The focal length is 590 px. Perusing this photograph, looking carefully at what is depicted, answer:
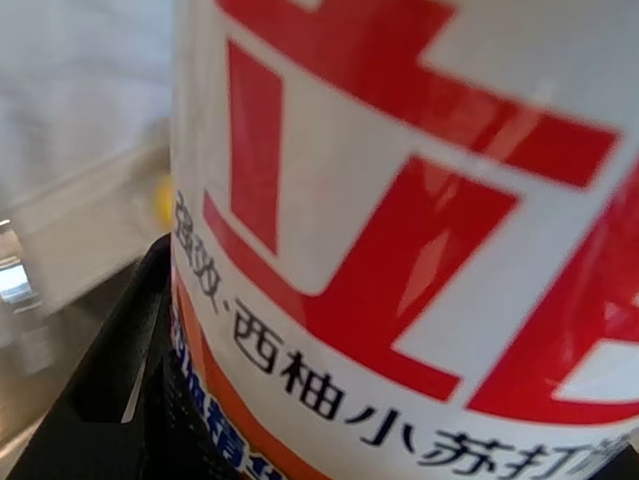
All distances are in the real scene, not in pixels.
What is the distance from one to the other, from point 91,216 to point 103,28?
0.772 ft

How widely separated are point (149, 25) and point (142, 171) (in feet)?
0.642

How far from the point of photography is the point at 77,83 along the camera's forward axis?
0.553 m

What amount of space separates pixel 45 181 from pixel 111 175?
0.326 ft

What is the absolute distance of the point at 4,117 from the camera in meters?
0.502

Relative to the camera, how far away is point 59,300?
61.3cm

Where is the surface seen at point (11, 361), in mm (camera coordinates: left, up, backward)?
(307, -121, -550)

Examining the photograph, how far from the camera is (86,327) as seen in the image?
1.964 ft

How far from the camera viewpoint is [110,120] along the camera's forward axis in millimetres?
622

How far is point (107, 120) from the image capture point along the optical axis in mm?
619

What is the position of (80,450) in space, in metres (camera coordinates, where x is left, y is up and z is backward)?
(0.030, -0.027, -0.070)

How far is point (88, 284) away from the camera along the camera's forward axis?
0.638 m

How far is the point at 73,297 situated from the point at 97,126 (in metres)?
0.187

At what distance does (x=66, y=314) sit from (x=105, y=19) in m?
0.302

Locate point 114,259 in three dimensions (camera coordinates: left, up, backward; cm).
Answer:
(24.2, -2.2, -67.3)

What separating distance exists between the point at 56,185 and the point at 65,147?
0.154 feet

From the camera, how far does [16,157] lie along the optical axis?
0.539m

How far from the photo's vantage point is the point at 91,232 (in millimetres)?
690
